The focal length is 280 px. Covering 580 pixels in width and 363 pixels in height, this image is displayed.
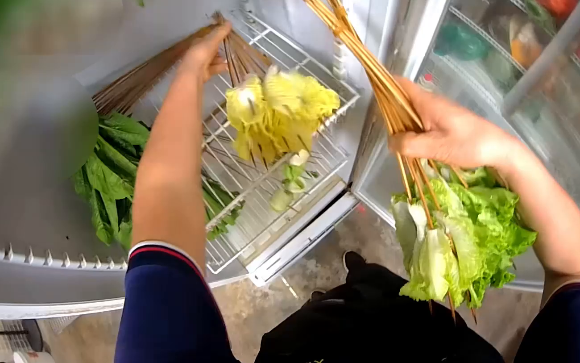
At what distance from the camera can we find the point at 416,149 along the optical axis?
0.713 ft

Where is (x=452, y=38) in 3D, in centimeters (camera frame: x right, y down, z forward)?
(79.8, -68.9, 104.0)

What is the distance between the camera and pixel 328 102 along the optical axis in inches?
14.48

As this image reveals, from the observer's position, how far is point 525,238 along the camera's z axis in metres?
0.199

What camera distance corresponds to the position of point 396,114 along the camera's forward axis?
246 mm

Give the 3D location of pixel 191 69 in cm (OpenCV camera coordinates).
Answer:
(-13.5, -14.9, 33.3)

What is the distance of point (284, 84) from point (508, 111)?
1.304m

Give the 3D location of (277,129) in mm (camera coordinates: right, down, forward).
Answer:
(-18, -73, 381)

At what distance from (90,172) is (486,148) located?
0.448 m

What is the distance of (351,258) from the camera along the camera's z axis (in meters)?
1.344

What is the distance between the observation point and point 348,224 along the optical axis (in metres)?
1.423

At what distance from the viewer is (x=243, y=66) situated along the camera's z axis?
46.0 cm

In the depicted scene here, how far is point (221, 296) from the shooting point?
4.502ft

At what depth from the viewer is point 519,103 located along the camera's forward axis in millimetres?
933
